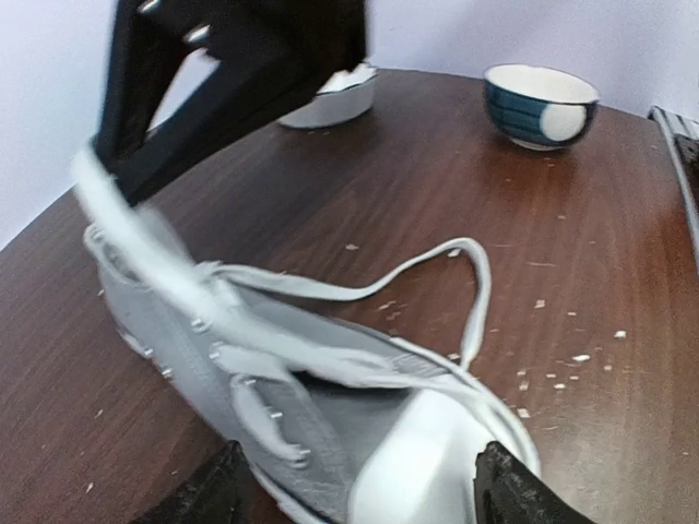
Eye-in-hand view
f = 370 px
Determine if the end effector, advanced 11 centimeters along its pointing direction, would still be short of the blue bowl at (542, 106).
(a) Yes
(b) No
a
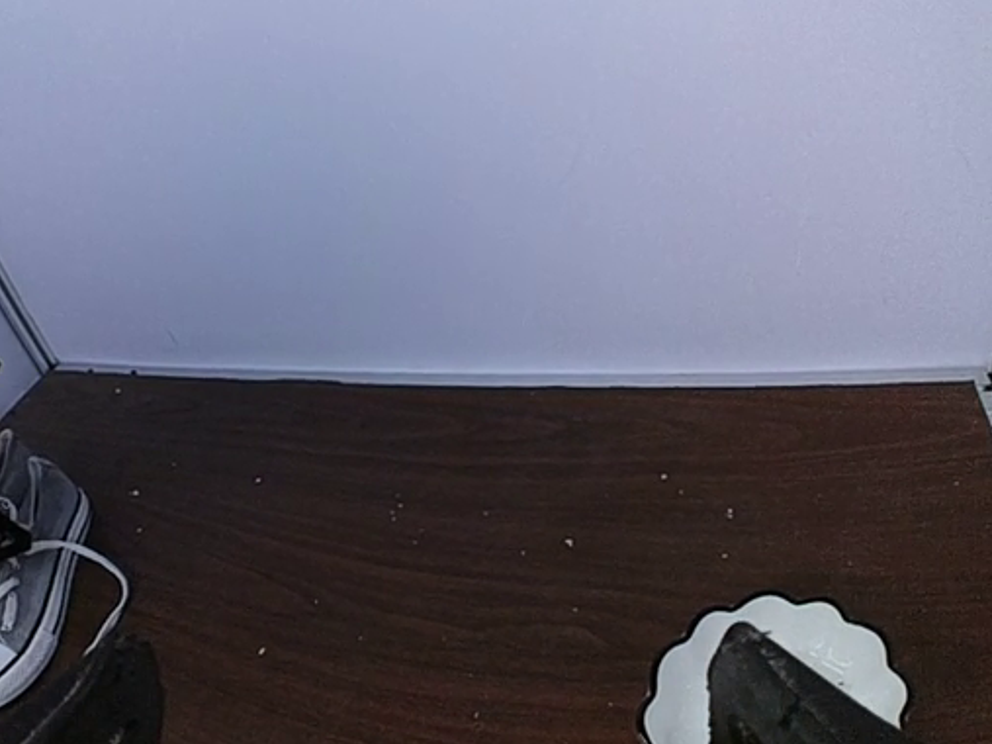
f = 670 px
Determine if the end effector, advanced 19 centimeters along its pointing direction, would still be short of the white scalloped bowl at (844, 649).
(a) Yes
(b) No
b
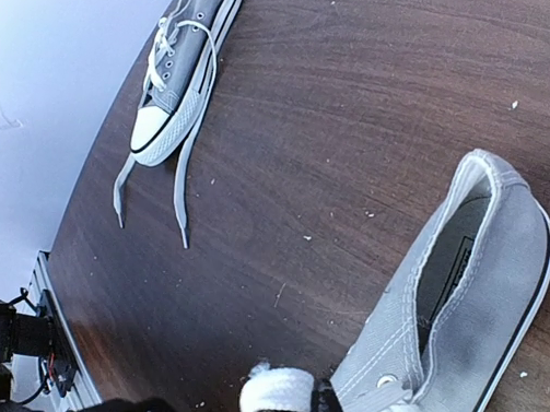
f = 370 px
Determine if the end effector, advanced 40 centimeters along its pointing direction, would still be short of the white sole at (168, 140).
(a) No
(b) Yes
a
